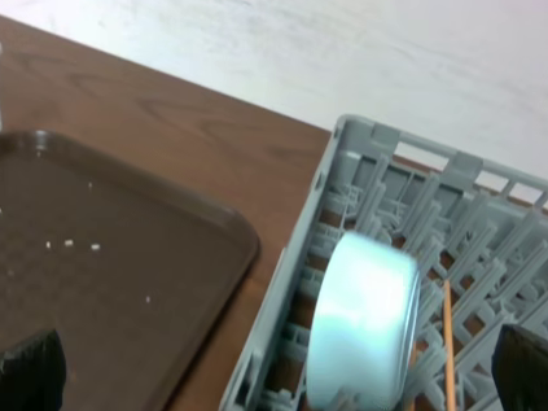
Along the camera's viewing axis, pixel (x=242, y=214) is 0.46 m out.
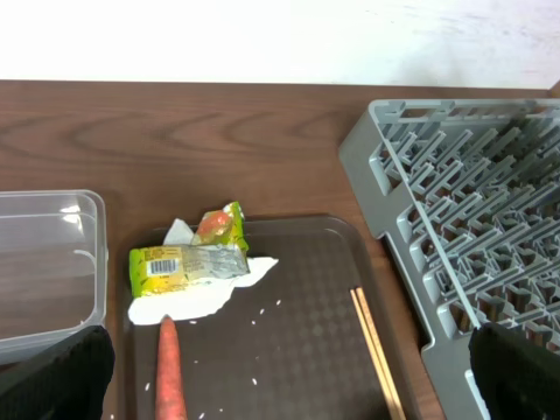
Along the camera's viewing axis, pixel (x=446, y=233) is 0.55 m out.
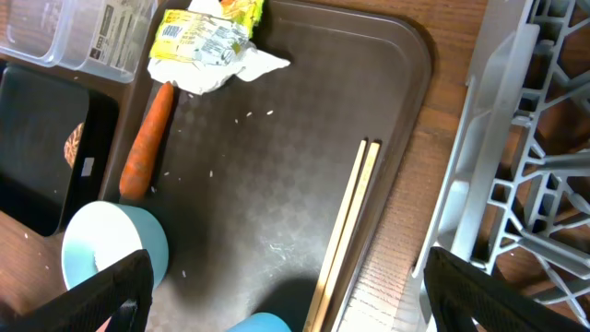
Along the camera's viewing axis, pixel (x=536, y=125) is 0.22 m out.
